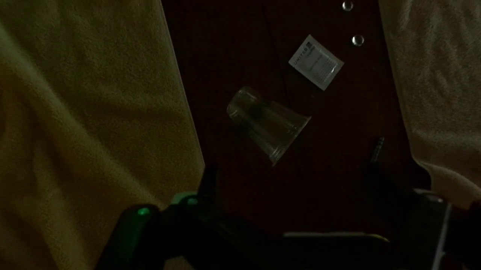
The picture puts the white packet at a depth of 47.2 cm.
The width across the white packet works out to 7.8 cm.
